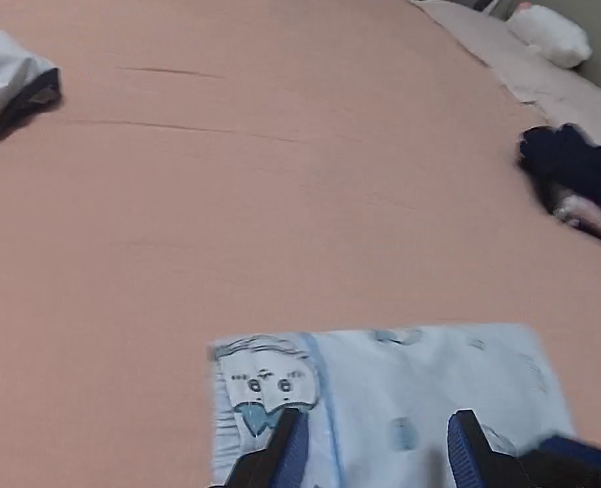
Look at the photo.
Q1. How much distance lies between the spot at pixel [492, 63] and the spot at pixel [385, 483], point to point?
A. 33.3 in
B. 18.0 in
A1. A. 33.3 in

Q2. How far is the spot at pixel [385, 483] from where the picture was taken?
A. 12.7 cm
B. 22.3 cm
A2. A. 12.7 cm

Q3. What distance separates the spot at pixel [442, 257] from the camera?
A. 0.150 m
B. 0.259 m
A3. B. 0.259 m

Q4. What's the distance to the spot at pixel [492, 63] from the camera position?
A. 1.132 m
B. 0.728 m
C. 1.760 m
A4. B. 0.728 m

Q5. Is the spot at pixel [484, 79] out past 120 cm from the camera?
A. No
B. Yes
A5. A. No

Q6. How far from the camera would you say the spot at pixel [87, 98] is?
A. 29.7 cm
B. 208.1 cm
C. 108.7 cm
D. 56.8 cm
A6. A. 29.7 cm

